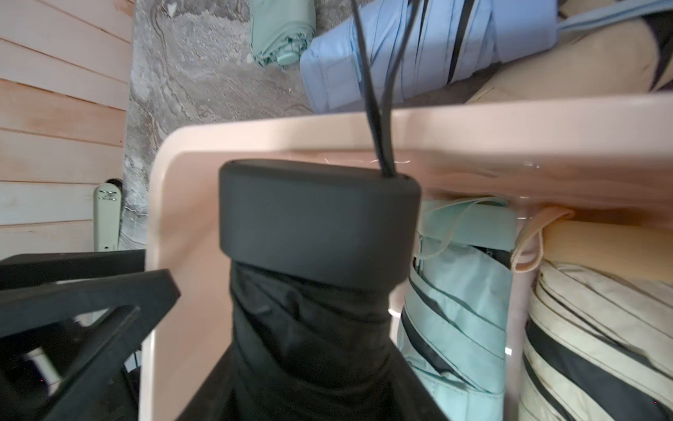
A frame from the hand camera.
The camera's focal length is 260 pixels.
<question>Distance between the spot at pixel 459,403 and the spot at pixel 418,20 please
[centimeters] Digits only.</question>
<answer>22</answer>
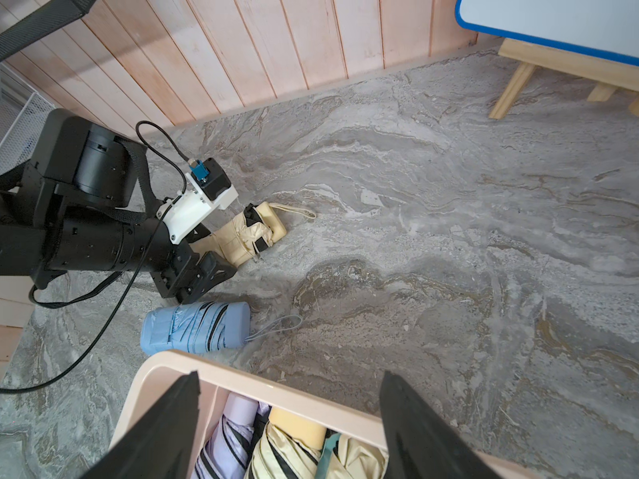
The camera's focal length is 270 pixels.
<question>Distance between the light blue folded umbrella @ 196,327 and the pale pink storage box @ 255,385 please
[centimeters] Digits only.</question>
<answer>19</answer>
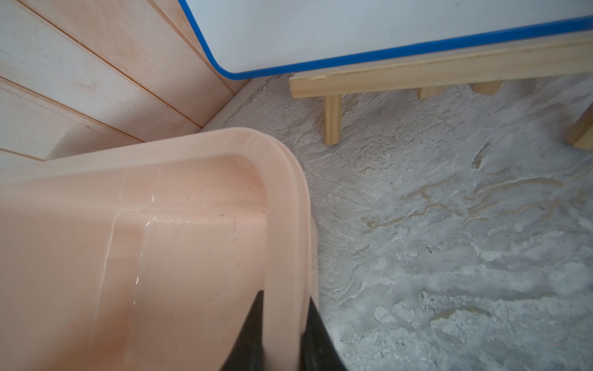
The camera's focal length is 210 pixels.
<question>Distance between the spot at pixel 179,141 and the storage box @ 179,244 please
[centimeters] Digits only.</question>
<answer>20</answer>
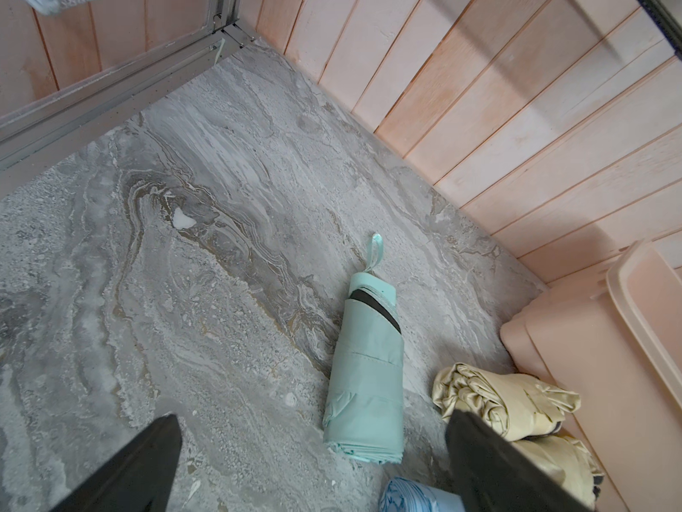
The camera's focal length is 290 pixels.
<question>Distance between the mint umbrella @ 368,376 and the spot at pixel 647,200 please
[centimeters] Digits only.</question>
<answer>47</answer>
